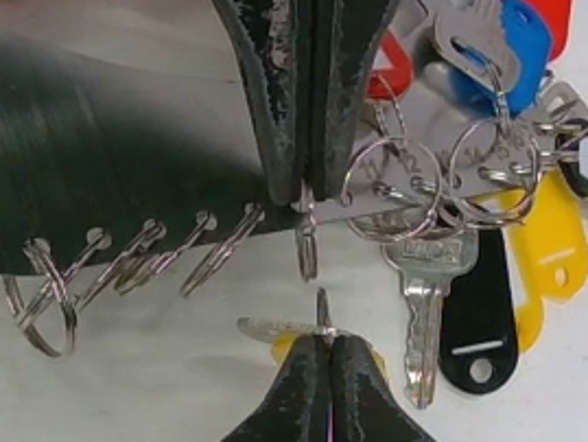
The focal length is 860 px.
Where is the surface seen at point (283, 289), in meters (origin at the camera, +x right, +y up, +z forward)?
(-0.002, -0.016, 0.192)

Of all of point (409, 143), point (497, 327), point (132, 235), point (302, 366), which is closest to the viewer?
point (302, 366)

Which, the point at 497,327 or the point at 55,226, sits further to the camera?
the point at 497,327

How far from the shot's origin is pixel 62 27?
175mm

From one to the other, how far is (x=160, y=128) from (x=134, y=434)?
63mm

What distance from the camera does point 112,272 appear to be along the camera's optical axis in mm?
147

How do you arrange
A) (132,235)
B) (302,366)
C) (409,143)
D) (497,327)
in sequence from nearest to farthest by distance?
1. (302,366)
2. (132,235)
3. (409,143)
4. (497,327)

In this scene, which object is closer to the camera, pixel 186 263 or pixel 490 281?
pixel 186 263

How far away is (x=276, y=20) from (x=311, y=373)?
49 millimetres

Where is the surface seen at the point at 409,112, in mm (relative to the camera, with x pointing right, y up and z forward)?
(25, 23, 180)

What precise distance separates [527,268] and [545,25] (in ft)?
0.218

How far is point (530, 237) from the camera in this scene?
22.7cm

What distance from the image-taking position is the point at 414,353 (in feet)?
0.680

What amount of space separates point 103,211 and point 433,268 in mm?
91

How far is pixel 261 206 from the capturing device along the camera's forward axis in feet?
0.508

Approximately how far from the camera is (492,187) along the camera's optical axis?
0.604 feet

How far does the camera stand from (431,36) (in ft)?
0.649

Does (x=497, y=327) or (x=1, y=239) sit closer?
(x=1, y=239)

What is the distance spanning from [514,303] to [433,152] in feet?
0.215

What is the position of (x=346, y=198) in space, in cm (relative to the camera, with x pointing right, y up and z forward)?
(1.0, 0.4, 16.5)

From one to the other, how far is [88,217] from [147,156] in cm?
1.5

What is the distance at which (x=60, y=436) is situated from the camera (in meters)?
0.165

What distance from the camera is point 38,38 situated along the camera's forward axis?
0.173m
